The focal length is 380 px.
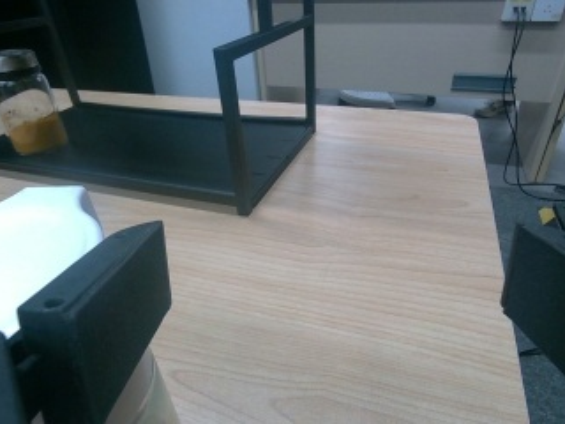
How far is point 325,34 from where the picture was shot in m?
1.583

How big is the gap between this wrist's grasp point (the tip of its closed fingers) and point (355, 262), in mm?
195

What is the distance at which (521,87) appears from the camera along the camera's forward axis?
1.380 meters

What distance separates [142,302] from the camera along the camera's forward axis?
82 mm

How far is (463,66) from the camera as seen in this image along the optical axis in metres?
1.420

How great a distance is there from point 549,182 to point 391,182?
1.486 m

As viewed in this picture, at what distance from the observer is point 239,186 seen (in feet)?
1.159

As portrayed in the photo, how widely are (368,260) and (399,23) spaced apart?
1417 millimetres

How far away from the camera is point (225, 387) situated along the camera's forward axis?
215 millimetres

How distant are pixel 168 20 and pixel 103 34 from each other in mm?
435

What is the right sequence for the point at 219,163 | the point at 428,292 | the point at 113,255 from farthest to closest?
the point at 219,163 → the point at 428,292 → the point at 113,255

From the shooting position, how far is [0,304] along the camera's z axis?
74 millimetres

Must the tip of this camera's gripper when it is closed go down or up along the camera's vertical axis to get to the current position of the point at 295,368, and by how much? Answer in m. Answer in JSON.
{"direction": "down", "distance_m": 0.082}

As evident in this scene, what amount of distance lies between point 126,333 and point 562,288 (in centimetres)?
8.8

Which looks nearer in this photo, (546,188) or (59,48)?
(59,48)

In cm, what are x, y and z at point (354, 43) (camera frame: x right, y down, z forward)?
(29.3, -68.8, 155.2)

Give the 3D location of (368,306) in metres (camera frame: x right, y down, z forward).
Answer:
(0.059, 0.064, 0.258)

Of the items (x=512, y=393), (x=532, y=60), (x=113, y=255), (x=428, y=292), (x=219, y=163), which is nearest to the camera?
(x=113, y=255)

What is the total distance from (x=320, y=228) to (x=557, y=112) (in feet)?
4.851

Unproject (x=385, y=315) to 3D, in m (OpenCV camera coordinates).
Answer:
(0.069, 0.068, 0.250)

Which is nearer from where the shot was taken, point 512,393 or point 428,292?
point 512,393

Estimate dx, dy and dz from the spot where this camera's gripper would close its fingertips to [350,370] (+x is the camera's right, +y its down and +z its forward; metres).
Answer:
(0.025, 0.082, 0.106)

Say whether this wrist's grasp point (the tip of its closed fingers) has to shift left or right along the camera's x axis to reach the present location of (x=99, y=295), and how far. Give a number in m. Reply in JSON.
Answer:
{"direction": "left", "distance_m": 0.045}

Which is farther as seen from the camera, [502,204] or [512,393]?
[502,204]

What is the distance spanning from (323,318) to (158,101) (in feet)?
1.948

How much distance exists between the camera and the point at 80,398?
62 mm

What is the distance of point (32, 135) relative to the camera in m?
0.498
